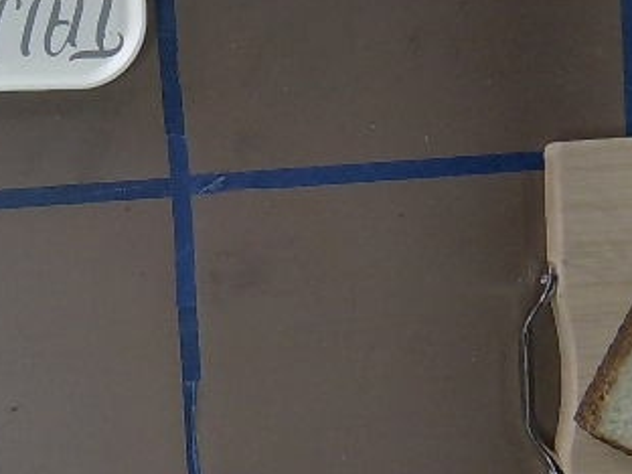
Judging by eye, the spot at 578,436 is 50.1 cm from the camera.
The z-distance from the camera to the spot at 86,120 is 46.6 cm.
In camera coordinates, the spot at 406,140 has a depth of 49.1 cm.
In camera coordinates, the spot at 491,15 has a depth of 49.3 cm.
